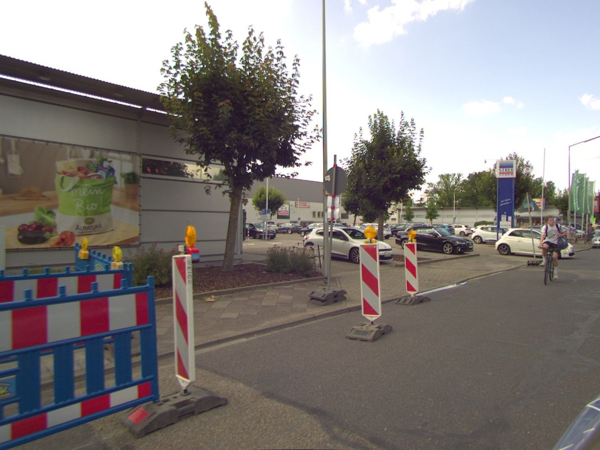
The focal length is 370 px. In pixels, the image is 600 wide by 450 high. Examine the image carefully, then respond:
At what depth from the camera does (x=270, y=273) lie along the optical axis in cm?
1045

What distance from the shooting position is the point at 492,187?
3054 centimetres

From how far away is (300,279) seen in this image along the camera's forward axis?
9.95 meters

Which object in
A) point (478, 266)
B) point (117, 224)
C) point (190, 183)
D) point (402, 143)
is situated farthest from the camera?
point (402, 143)

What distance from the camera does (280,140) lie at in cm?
1138

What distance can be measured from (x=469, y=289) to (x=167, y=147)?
10.00m

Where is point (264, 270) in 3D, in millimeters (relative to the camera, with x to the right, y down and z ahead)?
(-1038, 1302, 11009)

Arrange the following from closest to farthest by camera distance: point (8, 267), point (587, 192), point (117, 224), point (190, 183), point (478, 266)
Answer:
point (8, 267) < point (117, 224) < point (190, 183) < point (478, 266) < point (587, 192)

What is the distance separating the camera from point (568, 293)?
8.33m

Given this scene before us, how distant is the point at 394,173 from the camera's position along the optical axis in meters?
16.8

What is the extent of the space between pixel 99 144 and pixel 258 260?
22.4ft

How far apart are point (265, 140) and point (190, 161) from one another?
178 inches

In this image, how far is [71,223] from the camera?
10350mm

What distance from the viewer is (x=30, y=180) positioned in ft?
31.7

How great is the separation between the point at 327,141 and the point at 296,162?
1.53m

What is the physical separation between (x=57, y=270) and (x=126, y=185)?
468 centimetres

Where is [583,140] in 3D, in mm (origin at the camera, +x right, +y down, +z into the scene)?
(24374, -7036, 31942)

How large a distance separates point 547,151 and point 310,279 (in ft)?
85.6

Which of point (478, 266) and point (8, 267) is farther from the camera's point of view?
point (478, 266)

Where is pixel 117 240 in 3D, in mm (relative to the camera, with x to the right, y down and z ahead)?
(-5475, 464, 11198)

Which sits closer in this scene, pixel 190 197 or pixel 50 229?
pixel 50 229

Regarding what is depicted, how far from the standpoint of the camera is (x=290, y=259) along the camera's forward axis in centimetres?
1113

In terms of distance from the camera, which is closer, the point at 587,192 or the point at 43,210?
the point at 43,210
